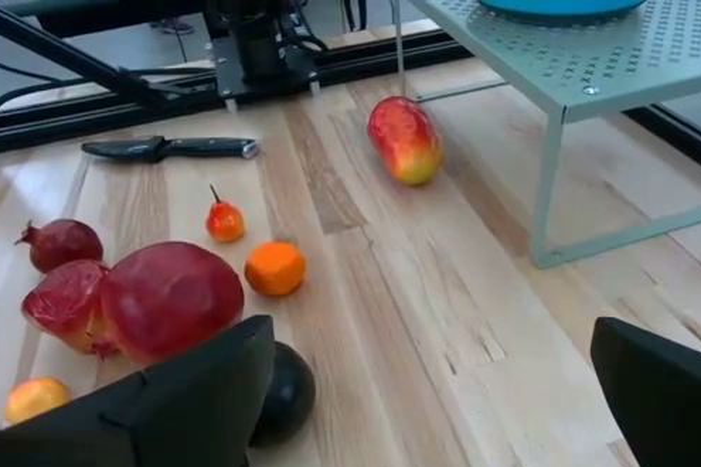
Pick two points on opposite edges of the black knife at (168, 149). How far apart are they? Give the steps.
Real size ≈ 19.8 cm
Opposite edges: (82, 149), (258, 149)
Size in the image = 258 - 82 = 176 px
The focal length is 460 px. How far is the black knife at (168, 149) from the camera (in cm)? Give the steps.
Distance from the camera = focal length * real size / size in the image = 460 * 19.8 / 176 = 51.8 cm
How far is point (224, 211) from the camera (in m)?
0.383
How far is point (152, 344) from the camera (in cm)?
26.3
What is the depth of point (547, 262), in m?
0.353
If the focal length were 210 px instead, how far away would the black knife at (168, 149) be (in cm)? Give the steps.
Distance from the camera = focal length * real size / size in the image = 210 * 19.8 / 176 = 23.6 cm
